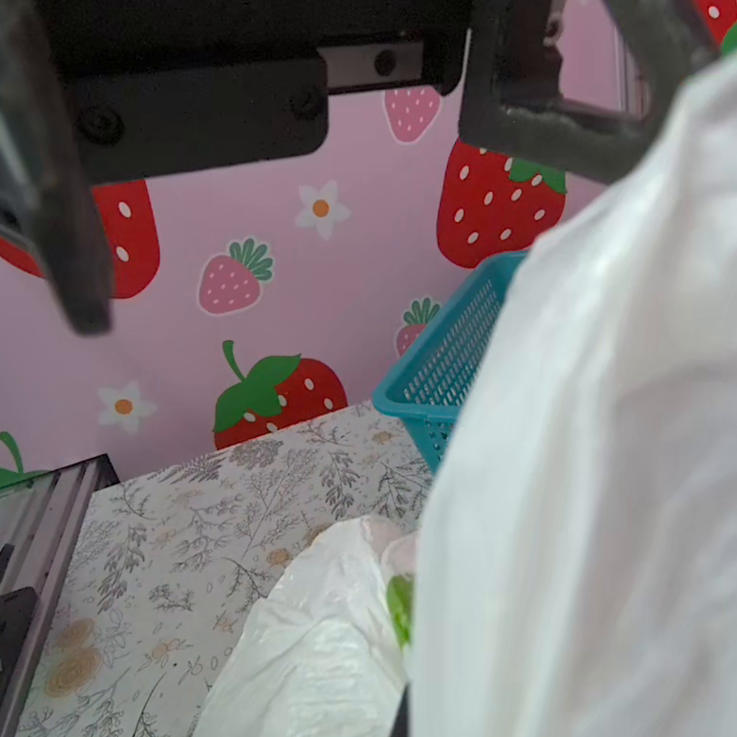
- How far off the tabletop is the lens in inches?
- The camera is at 13.5 in.
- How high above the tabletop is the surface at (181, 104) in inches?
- It's 13.4 in up.
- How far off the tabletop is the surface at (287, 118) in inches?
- It's 13.2 in up.
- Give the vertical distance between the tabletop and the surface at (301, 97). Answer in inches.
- Its height is 13.3 in.
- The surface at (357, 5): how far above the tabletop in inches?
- Its height is 13.8 in.
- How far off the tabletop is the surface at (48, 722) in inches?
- It's 0.0 in up.
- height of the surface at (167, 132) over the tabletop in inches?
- Its height is 13.3 in.
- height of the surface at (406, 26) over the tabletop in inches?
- It's 13.6 in up.
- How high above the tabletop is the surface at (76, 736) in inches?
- It's 0.0 in up.
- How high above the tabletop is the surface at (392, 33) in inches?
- It's 13.6 in up.
